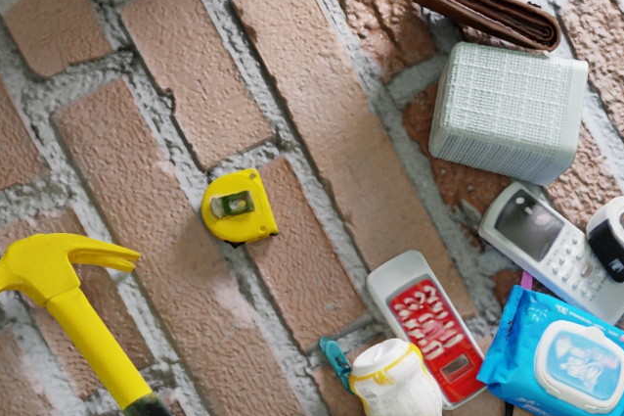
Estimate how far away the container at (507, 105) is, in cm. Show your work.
Edge pixels: (436, 100), (580, 125)
Actual size: about 12.3 cm
Size in the image = sqrt((580 - 436)^2 + (125 - 100)^2) = 146 px
Focal length: about 900 px
Distance from the camera = focal length * actual size / size in the image = 900 * 12.3 / 146 = 75.8 cm
